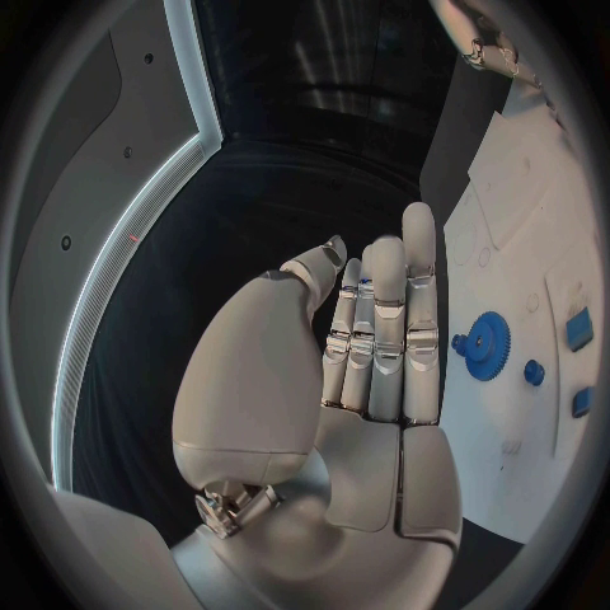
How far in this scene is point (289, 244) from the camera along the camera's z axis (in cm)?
73.7

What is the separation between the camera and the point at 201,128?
1004mm

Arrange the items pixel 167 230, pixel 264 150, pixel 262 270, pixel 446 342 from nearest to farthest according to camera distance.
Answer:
1. pixel 446 342
2. pixel 262 270
3. pixel 167 230
4. pixel 264 150

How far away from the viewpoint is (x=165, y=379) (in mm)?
551

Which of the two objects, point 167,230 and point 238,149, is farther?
point 238,149

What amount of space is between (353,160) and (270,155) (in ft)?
1.901

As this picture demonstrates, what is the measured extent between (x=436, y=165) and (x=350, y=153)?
852mm

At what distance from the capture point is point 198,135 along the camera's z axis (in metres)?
1.011

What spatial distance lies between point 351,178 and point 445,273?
84.0cm

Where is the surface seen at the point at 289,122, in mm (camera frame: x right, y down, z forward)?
(-138, -1084, 1010)

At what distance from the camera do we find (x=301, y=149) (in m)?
1.051

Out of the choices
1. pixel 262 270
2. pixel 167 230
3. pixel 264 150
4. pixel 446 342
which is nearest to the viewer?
pixel 446 342

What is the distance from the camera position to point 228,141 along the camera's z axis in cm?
124.4

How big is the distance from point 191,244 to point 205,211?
0.683ft

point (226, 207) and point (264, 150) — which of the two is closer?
point (226, 207)

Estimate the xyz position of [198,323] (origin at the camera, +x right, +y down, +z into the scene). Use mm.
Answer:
(-445, 56, 632)

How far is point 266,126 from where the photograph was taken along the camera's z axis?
1.075 m

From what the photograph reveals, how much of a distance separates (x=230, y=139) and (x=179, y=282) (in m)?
1.260

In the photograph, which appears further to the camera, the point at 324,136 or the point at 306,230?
the point at 324,136

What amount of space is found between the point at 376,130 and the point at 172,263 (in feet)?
4.463

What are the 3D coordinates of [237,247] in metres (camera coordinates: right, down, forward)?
(-0.327, -0.219, 0.752)

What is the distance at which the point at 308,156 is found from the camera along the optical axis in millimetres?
1005

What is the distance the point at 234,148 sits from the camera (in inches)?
45.93
